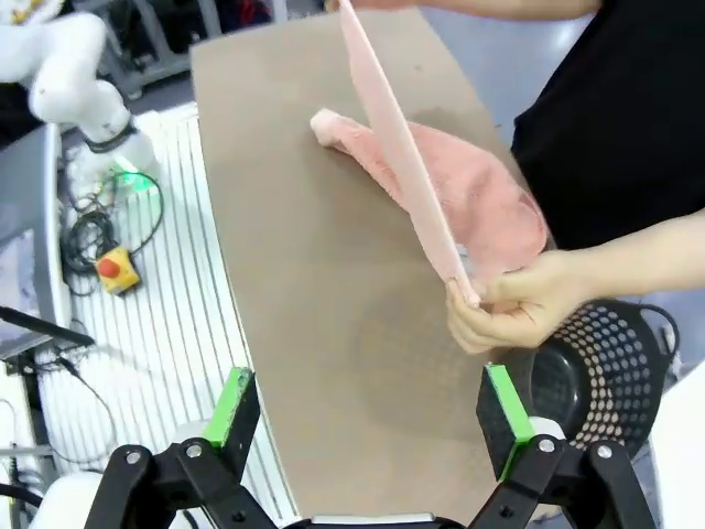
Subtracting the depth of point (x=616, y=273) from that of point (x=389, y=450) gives 9.2 inches.
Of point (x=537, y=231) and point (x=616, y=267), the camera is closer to point (x=616, y=267).
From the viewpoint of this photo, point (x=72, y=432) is 26.6 inches away.
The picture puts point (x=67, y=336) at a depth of 23.6 inches.
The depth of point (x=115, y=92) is 26.2 inches.
